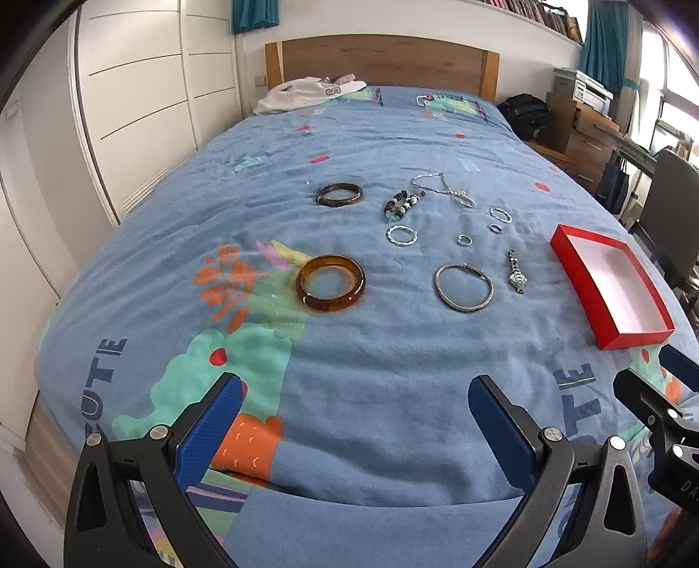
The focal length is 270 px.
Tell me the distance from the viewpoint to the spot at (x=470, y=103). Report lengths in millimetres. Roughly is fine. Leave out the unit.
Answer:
1105
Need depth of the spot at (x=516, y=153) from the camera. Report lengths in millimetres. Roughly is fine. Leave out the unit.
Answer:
705
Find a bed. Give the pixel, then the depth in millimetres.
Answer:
(x=393, y=437), 188 millimeters
